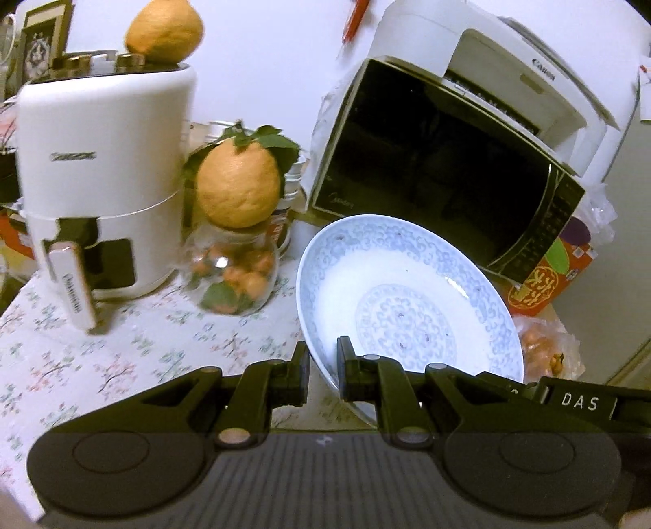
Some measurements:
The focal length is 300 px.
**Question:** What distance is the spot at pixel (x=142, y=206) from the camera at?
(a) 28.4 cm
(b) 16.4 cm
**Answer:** (a)

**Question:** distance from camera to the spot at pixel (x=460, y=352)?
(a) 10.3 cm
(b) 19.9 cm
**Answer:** (b)

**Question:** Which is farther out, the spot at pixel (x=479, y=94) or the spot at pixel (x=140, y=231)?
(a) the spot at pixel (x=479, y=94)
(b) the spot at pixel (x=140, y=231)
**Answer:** (a)

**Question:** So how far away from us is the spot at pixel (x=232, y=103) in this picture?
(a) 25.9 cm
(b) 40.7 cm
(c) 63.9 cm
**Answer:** (c)

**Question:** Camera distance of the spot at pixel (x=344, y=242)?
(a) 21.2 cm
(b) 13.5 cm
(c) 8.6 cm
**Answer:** (a)

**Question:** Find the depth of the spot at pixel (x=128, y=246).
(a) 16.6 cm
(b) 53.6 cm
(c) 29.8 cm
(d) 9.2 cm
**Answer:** (c)

